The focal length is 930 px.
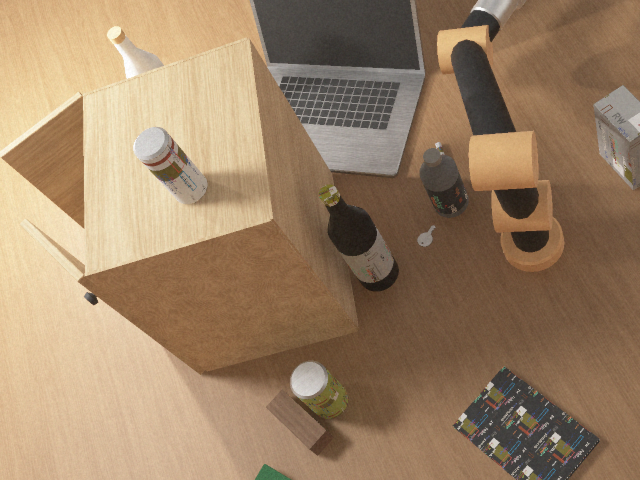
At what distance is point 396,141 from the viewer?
1809 mm

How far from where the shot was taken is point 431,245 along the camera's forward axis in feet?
5.568

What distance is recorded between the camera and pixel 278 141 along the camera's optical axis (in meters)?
1.471

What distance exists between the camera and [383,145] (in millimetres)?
1814

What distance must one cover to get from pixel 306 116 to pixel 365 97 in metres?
0.127

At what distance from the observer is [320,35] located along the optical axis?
6.209ft

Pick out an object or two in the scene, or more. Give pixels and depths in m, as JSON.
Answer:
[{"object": "bottle", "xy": [359, 242], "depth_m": 1.530}, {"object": "block", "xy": [299, 422], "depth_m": 1.577}]

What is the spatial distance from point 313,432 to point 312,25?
0.820 m

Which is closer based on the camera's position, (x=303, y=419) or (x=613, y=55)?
(x=303, y=419)

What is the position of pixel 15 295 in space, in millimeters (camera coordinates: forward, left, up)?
(1958, 638, -116)

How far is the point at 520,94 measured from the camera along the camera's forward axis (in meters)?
1.781

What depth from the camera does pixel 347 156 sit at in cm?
183.0

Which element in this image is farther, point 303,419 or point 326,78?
point 326,78

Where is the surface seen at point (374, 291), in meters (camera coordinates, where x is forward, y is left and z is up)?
(1.692, -0.099, -0.093)

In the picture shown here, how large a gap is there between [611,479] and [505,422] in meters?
0.180

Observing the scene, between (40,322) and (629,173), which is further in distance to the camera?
(40,322)

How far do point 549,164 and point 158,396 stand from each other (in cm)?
83.6

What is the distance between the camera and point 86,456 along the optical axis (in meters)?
1.730
